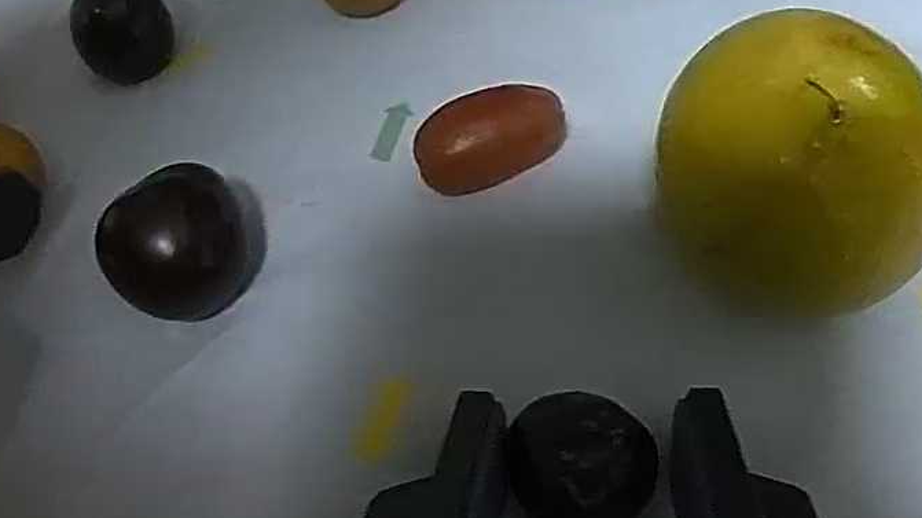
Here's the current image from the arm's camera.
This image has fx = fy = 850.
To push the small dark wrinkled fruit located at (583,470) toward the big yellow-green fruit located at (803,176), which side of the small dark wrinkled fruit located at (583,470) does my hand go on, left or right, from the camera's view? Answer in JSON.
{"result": "left"}
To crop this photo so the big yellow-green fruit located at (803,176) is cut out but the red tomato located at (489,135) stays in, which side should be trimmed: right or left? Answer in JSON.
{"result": "right"}
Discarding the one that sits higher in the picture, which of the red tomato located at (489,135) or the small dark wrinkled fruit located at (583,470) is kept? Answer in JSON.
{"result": "the small dark wrinkled fruit"}
